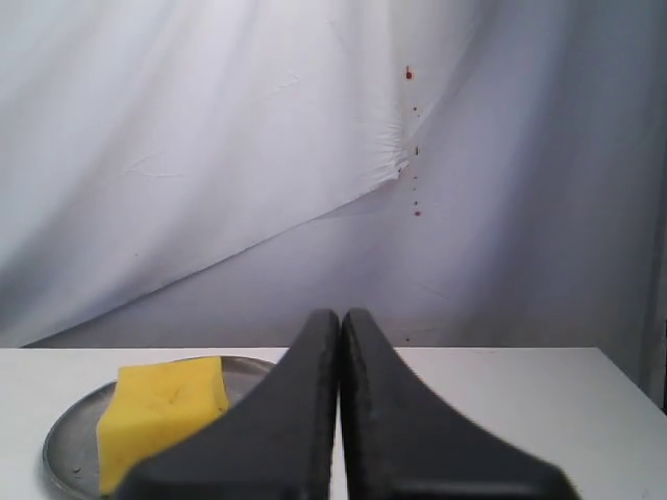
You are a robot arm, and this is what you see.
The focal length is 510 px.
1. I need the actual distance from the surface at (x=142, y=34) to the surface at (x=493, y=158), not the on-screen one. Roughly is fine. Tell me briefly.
The distance of the surface at (x=142, y=34) from the surface at (x=493, y=158) is about 63 centimetres.
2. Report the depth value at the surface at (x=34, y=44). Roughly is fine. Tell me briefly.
The range from the camera to the surface at (x=34, y=44) is 88 centimetres.
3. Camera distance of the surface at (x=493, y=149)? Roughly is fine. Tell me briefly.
The distance from the camera to the surface at (x=493, y=149) is 89 centimetres.
